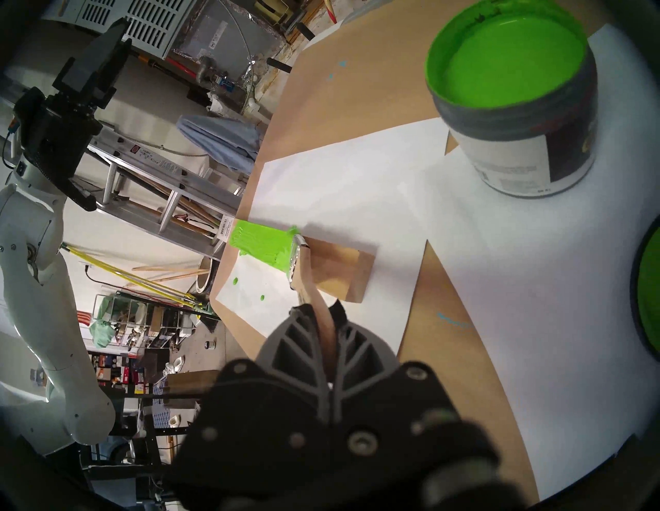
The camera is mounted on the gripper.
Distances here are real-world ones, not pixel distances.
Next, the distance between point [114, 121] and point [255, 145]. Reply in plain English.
The distance separating point [114, 121] and point [255, 145] is roughly 30.4 in.
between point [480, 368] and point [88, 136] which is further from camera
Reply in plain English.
From the camera's viewpoint, the farther of point [480, 368] and point [88, 136] is point [88, 136].
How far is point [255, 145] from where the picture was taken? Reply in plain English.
Looking through the camera, point [255, 145] is about 45.5 in away.
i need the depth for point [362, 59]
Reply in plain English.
From the lens, point [362, 59] is about 10.5 in away.
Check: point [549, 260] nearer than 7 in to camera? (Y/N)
Y
